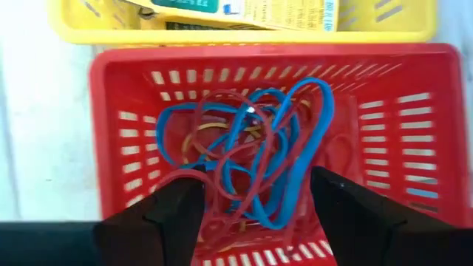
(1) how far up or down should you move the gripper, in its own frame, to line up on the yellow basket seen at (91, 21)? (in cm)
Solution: Go 6.4 centimetres up.
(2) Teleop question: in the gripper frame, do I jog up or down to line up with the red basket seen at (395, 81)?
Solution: It's up in the gripper's frame.
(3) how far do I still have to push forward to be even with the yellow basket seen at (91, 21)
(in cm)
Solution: Approximately 0.5 centimetres.
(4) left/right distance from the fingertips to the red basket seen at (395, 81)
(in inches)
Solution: It comes to 2.9 inches to the right.
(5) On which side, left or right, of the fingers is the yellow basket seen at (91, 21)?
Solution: Left!
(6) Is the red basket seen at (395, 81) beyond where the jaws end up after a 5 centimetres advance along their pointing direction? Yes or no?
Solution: no
